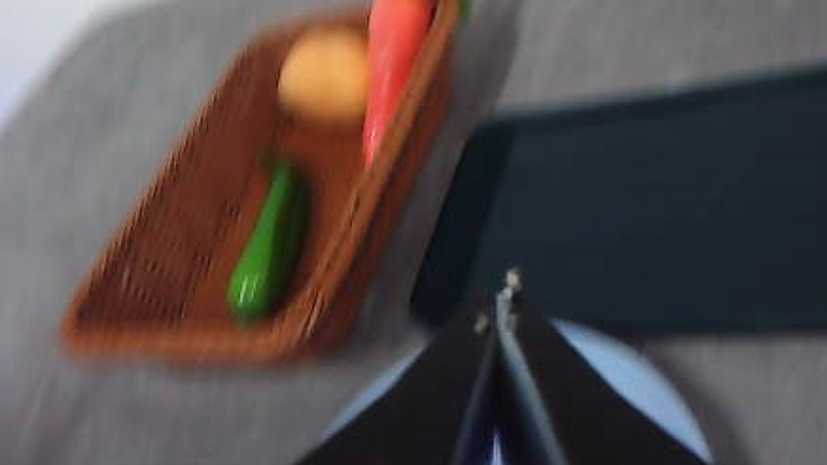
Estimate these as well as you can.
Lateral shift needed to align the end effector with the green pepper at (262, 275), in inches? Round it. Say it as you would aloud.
Left five inches.
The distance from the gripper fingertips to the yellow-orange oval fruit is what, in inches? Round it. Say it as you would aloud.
Eighteen inches.
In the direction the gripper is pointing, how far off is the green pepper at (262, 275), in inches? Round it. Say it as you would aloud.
Twelve inches.
